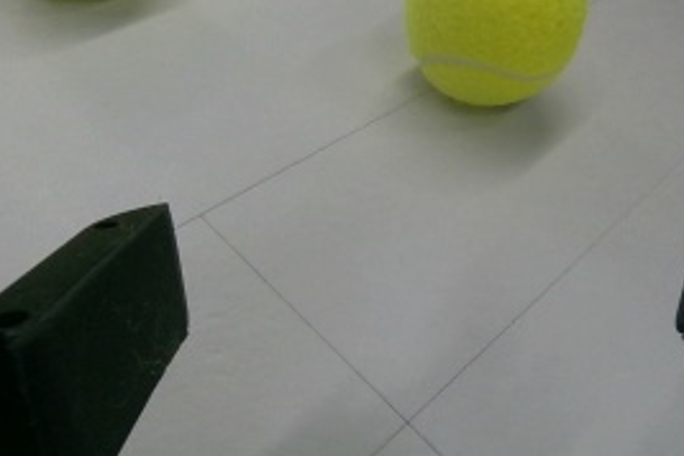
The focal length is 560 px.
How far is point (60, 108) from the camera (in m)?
0.197
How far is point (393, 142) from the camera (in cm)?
20.5
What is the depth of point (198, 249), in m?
0.166
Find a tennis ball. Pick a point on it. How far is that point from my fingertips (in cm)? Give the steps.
Where the fingertips would meet: at (421, 255), depth ≈ 10.8 cm
Tennis ball: at (493, 21), depth ≈ 18.4 cm
Ahead = object depth − fingertip depth = 18.4 − 10.8 = 7.6 cm
Right of the fingertips ≈ 2.7 cm
Down from the fingertips ≈ -8.1 cm
Distance = √(ahead² + right² + down²) = √(7.6² + 2.7² + (-8.1)²) = 11.4 cm
